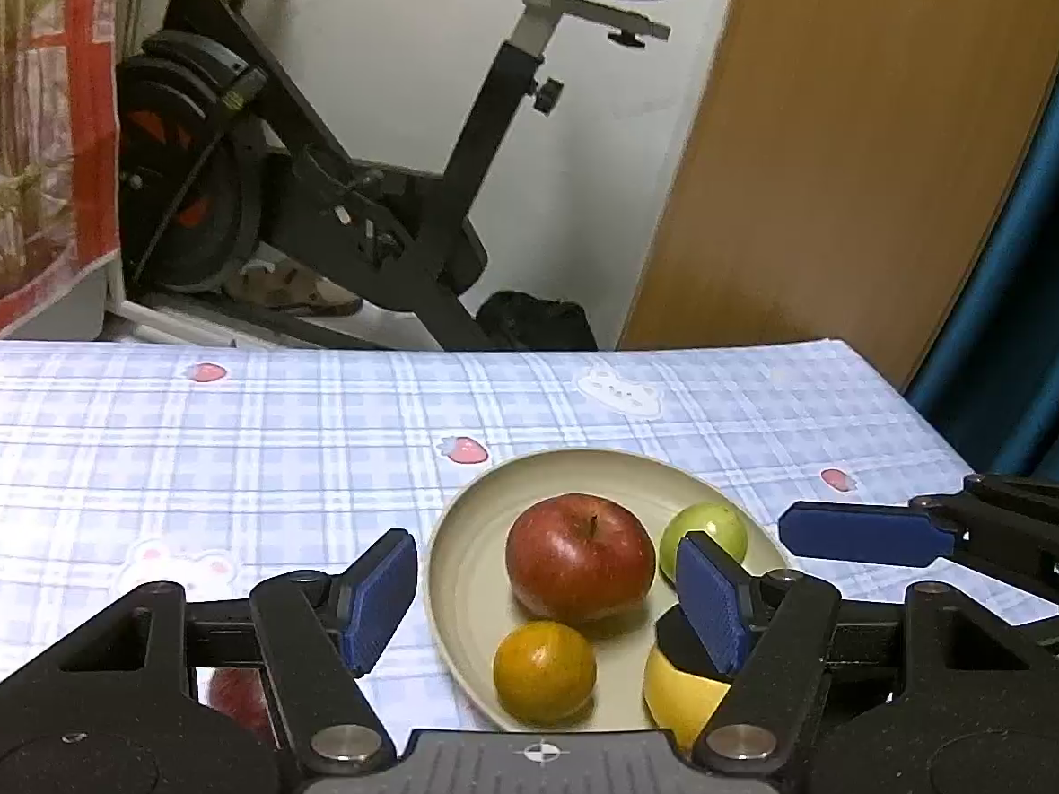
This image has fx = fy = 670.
Input: What 3D move in camera directions (left/right, up/down, forward/back) takes the dark red fruit @ (231, 693) to the position of the cream plate @ (465, 543)?
Output: 2.7 in right, 1.0 in up and 5.3 in forward
Input: Which way along the image's horizontal axis does the yellow fruit @ (677, 689) need to go to meet the dark red fruit @ (231, 693)? Reply with left or right.
Output: left
Input: Picture-wise, does getting the cream plate @ (465, 543) to the yellow fruit @ (677, 689) require moving it down or up?
Output: down
Input: On screen, relative to the red apple, is the yellow fruit @ (677, 689) up or down?
Output: down
Input: Relative to the red apple, which way is the dark red fruit @ (231, 693) in the photo: right or left?
Output: left
Input: Is the red apple too wide for the fingers, given they open to 3.8 in? Write 1 for yes and 0 for no.
Output: 0
